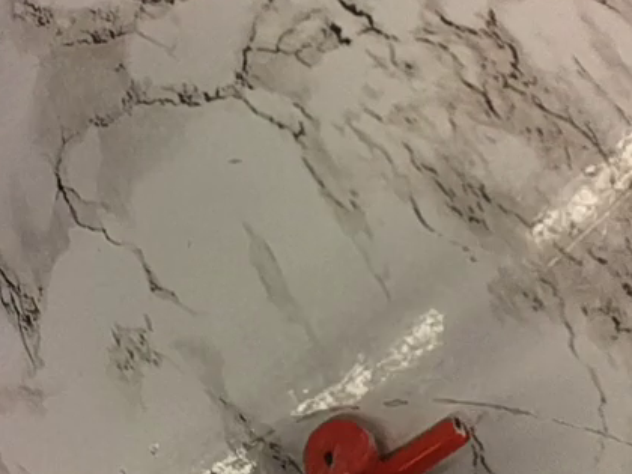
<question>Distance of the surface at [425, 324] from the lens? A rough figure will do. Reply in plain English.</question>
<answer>The distance from the camera to the surface at [425, 324] is 4 inches.</answer>
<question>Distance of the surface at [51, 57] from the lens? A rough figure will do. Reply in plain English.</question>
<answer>The distance from the camera to the surface at [51, 57] is 5 inches.</answer>
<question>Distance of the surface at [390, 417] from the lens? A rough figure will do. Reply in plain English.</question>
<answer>The distance from the camera to the surface at [390, 417] is 4 inches.</answer>
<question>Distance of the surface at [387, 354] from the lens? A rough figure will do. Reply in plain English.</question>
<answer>The distance from the camera to the surface at [387, 354] is 4 inches.</answer>
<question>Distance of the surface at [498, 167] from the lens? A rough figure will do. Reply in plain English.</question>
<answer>The distance from the camera to the surface at [498, 167] is 4 inches.</answer>
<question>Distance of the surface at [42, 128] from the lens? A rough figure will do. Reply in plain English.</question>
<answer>The distance from the camera to the surface at [42, 128] is 5 inches.</answer>
